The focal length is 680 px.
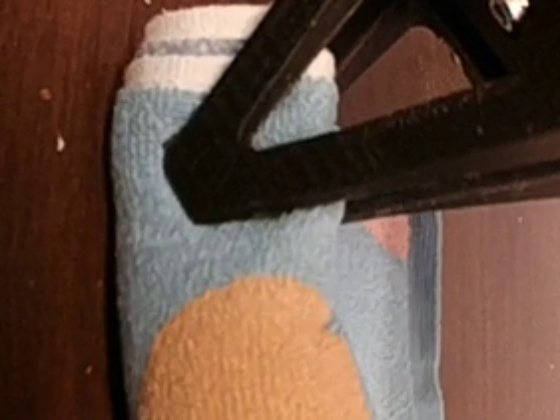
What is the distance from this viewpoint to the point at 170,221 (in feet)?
0.374

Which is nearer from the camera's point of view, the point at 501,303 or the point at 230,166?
the point at 230,166

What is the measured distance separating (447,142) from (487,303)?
23.5cm

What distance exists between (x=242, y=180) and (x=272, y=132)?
1.3cm

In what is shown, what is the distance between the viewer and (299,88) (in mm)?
120

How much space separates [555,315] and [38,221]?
0.412 metres

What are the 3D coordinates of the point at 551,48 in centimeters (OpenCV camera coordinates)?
(3.9, -2.4, 9.1)

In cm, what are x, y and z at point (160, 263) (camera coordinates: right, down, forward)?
(-2.0, 0.9, 11.1)

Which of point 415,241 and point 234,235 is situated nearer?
point 234,235

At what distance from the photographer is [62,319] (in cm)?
11.8

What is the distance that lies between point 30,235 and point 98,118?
0.094 feet

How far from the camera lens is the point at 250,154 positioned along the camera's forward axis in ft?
0.365

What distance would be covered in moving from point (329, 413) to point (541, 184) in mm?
58

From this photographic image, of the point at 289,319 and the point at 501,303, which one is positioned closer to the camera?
the point at 289,319

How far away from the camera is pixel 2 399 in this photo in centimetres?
10.5

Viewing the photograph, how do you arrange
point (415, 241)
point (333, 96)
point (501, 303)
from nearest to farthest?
point (333, 96) → point (415, 241) → point (501, 303)

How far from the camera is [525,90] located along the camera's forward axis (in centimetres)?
9.3

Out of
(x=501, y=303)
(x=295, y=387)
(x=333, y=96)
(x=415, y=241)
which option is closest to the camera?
(x=295, y=387)

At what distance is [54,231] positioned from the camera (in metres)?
0.119

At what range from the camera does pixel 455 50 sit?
130mm

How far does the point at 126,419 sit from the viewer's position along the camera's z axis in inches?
5.00

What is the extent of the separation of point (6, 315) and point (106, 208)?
1.22 inches

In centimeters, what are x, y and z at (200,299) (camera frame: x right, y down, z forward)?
(-1.3, 1.4, 10.7)
